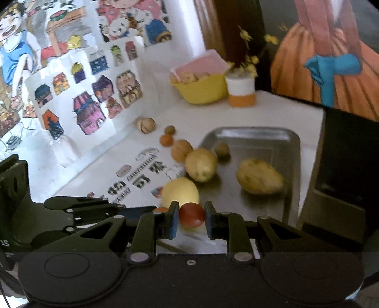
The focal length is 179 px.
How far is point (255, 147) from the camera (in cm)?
33.9
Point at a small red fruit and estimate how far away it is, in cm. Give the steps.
Position in the image: (191, 215)
Edge pixels: (191, 202), (191, 228)
Size in pixels = 228 - 202 = 26 px
Physical size ≈ 1.9 cm
Distance from the camera = focal length × physical size / size in pixels = 179 × 1.9 / 26 = 13.1 cm
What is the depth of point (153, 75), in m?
0.51
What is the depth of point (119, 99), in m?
0.44
